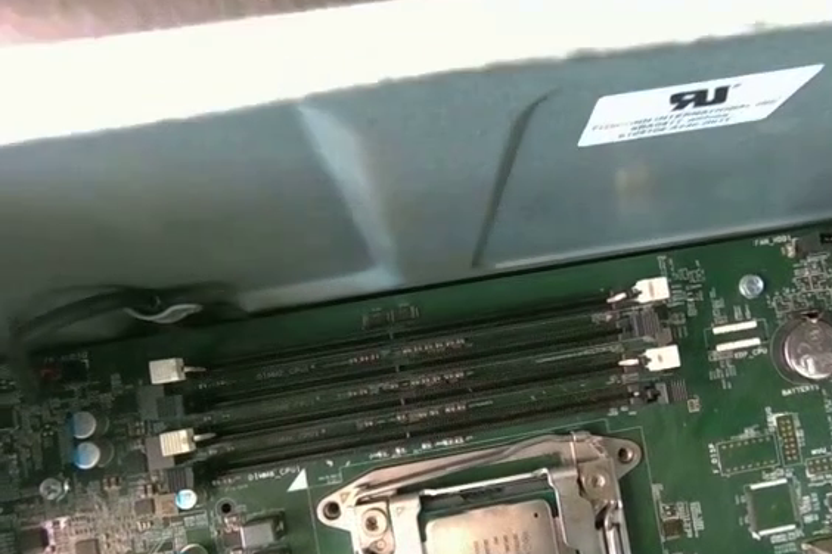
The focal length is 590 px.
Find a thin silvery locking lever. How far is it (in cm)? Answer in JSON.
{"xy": [444, 466], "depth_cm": 18.1}
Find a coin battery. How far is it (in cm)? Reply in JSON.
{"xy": [807, 346], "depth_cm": 18.7}
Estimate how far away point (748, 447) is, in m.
0.19
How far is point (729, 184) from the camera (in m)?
0.13
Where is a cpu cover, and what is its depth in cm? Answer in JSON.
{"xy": [593, 507], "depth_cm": 18.0}
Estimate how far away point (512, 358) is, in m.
0.18
